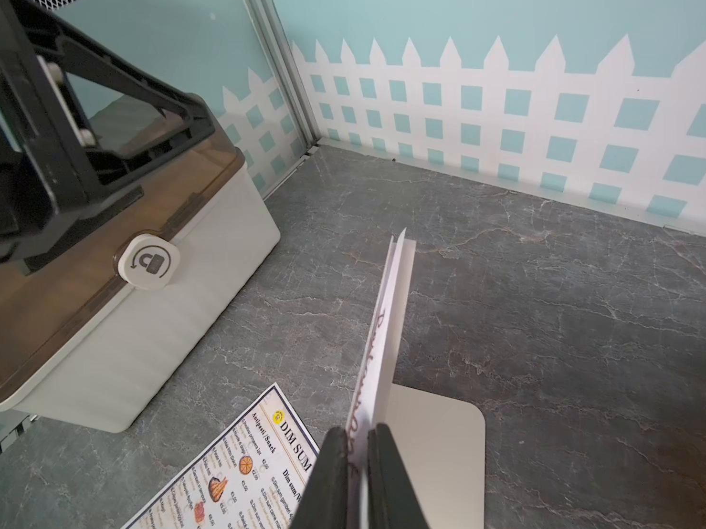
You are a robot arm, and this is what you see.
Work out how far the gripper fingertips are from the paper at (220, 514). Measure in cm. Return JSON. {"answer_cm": 28.9}
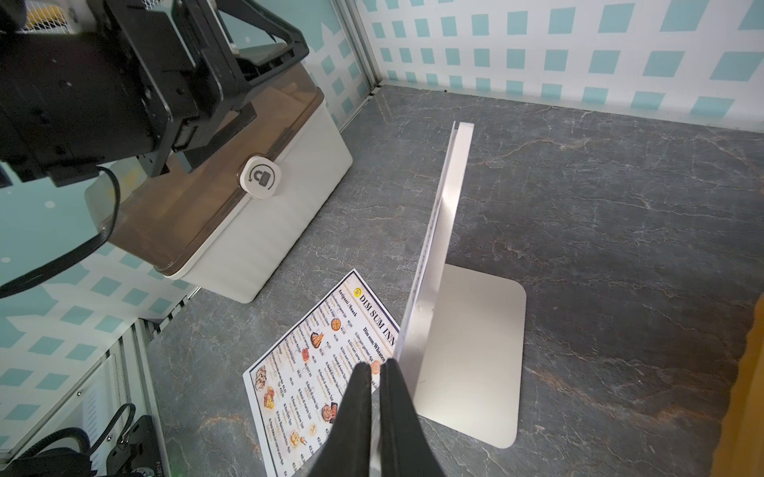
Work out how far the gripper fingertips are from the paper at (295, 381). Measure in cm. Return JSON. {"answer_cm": 29.7}
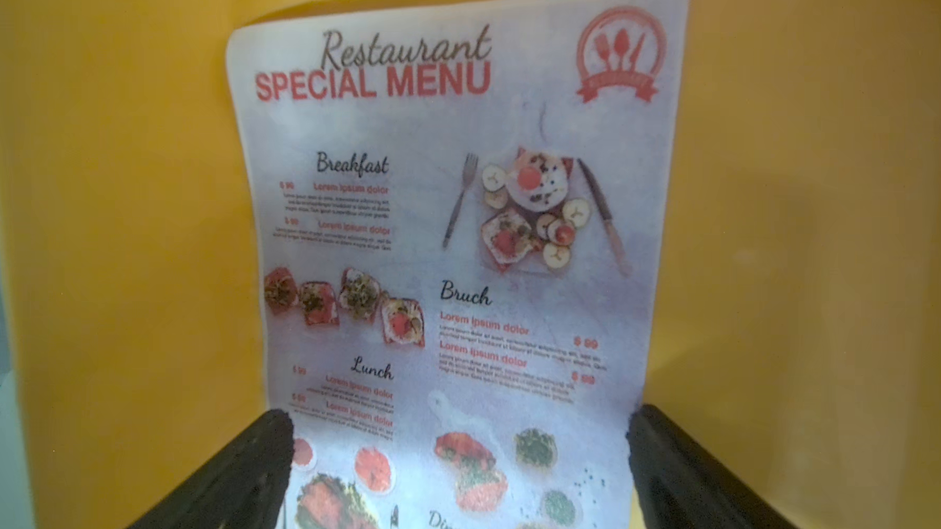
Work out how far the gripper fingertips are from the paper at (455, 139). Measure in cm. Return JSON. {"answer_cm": 7.7}
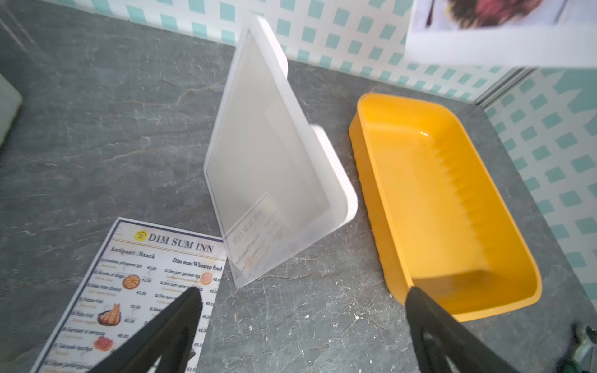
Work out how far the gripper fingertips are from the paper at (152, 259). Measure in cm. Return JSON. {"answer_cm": 23.9}
